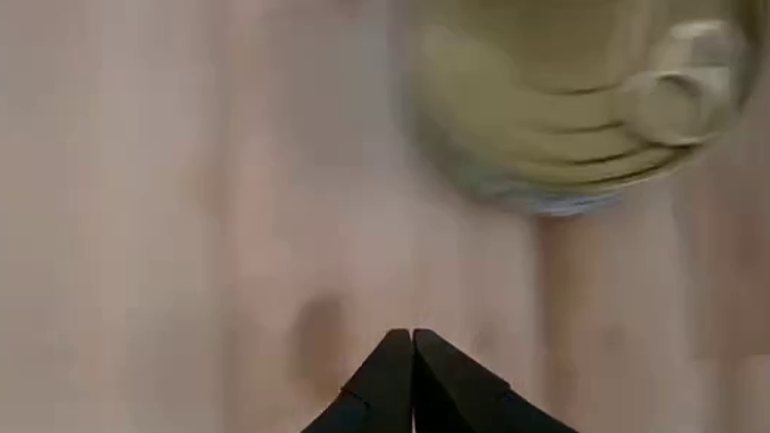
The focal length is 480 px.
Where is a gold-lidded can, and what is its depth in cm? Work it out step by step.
Position in the image: (574, 93)
Edges: (411, 107), (744, 107)
Size in pixels = 744 - 411 = 333 px
Real size ~ 9.8 cm
Distance from the camera = focal length * real size / size in pixels = 480 * 9.8 / 333 = 14.1 cm
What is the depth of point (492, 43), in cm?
14.5
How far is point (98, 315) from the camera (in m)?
0.148
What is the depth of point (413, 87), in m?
0.147
